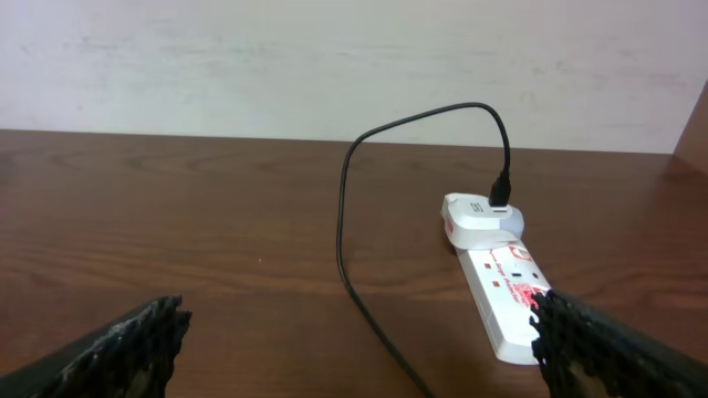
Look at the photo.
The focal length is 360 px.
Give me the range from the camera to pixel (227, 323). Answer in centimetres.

Approximately 29.0 centimetres.

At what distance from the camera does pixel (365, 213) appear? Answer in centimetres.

43.0 centimetres from the camera.

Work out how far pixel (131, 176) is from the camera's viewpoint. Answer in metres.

The camera is 0.493 metres from pixel (131, 176).

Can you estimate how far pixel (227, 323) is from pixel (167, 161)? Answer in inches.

The distance is about 13.2 inches.

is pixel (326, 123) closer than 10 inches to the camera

No

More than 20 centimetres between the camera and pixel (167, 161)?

Yes

